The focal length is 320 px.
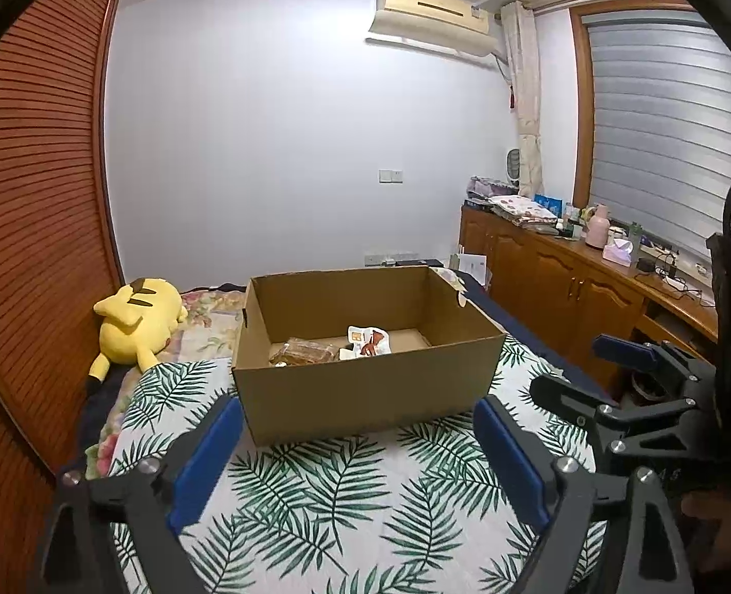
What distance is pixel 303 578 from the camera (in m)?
0.191

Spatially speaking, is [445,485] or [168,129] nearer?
[445,485]

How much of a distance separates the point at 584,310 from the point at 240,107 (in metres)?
2.253

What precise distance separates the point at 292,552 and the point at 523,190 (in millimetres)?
2288

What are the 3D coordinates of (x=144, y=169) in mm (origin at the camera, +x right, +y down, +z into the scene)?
(-1412, -843, 1540)

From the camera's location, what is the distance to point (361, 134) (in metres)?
1.884

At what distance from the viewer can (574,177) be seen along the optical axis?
5.299 ft

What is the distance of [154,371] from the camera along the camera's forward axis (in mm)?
432

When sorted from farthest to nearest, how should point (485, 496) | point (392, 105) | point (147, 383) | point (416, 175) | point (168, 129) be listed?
point (416, 175), point (392, 105), point (168, 129), point (147, 383), point (485, 496)

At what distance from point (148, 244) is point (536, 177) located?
2698 mm

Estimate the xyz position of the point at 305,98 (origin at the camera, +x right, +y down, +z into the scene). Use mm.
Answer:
(-370, -1257, 1677)

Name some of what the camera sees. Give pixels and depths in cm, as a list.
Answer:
- cardboard box (367,382): 32.2 cm
- yellow plush toy (137,321): 76.6 cm
- brown-wrapped pack (303,353): 48.1 cm

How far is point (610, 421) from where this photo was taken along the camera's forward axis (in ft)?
0.324

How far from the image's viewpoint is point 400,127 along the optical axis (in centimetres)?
192.6

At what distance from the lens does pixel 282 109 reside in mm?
1670

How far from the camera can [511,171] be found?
2182 mm

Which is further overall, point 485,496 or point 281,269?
point 281,269

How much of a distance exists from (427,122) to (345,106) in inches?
23.27
